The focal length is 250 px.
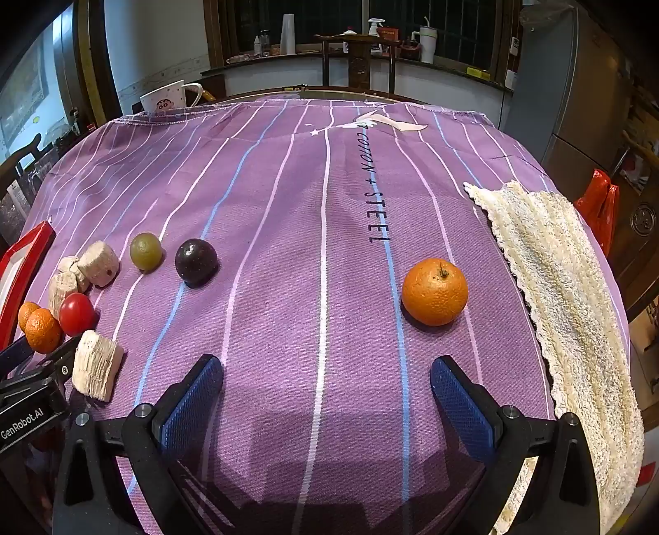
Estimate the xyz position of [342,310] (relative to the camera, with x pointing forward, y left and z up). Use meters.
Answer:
(0.130, -0.009, -0.014)

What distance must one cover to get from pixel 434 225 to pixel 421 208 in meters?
0.019

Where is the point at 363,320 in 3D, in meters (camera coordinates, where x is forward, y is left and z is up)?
(0.127, -0.019, -0.019)

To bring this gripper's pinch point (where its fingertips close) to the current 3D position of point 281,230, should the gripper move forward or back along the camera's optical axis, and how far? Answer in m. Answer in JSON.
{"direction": "forward", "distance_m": 0.034}

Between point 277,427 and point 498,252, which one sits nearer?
point 277,427

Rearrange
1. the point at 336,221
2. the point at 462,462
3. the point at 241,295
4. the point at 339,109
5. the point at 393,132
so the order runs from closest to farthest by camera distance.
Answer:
1. the point at 462,462
2. the point at 241,295
3. the point at 336,221
4. the point at 393,132
5. the point at 339,109

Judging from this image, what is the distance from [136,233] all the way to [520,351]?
297mm

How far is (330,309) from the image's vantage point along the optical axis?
13.0 centimetres

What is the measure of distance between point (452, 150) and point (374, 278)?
0.251 metres

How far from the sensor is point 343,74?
3.409 ft

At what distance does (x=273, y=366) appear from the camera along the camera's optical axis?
4.40 inches

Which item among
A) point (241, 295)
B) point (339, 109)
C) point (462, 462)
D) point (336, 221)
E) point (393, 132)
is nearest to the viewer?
point (462, 462)

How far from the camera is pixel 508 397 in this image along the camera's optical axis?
0.097 meters

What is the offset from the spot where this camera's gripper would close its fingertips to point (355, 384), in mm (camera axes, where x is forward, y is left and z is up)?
(-22, -12, -10)

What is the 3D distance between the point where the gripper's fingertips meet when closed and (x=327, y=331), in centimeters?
1.4

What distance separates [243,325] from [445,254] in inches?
5.16

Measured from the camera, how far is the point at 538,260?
136mm

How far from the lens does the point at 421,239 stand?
161 mm

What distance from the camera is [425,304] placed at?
11.2cm

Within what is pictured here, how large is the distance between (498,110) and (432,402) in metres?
1.790

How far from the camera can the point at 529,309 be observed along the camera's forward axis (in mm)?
126

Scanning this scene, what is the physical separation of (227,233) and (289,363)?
0.104 meters

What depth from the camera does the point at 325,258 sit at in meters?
0.149

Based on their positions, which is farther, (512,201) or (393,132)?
(393,132)

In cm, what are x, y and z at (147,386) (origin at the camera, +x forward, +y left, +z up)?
(10.0, 9.3, -5.4)

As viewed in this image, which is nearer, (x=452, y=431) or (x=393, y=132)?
(x=452, y=431)

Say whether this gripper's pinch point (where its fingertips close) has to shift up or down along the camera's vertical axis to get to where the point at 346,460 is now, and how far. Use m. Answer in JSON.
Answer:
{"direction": "down", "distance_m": 0.037}
